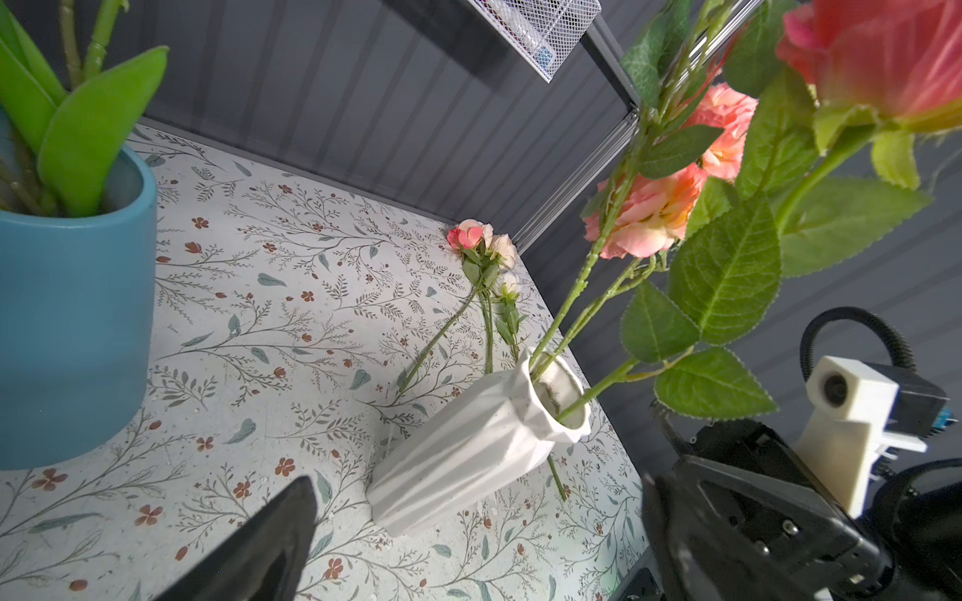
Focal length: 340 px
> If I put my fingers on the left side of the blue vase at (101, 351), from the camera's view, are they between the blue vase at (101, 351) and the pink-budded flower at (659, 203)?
no
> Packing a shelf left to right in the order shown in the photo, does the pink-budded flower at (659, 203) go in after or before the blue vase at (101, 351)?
after
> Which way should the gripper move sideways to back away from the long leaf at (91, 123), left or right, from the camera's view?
right
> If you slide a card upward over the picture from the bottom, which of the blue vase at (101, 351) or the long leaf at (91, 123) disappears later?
the long leaf
